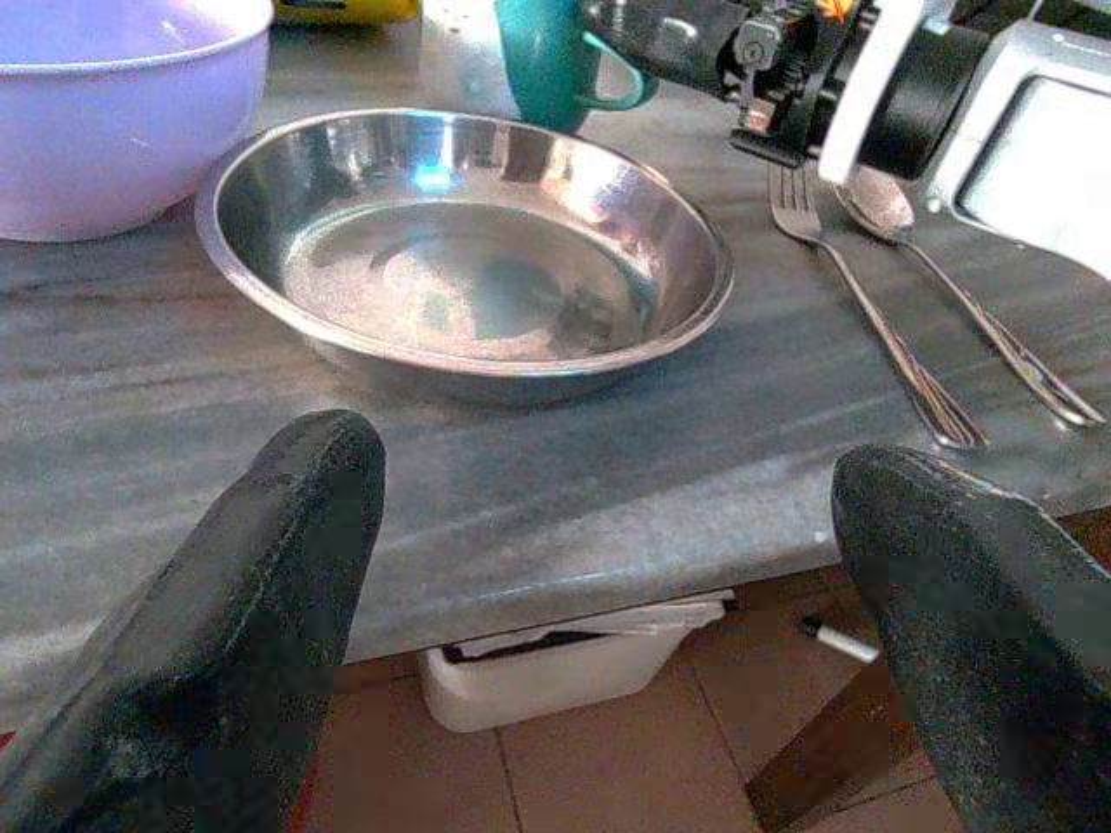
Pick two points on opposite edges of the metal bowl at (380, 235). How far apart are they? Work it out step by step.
Physical span ≈ 14.8 cm
Endpoints: (198, 196), (720, 310)
Apparent span = √((720 - 198)² + (310 - 196)²) = 534 px
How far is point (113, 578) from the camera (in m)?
0.14
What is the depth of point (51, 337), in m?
0.19
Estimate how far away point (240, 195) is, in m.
0.21
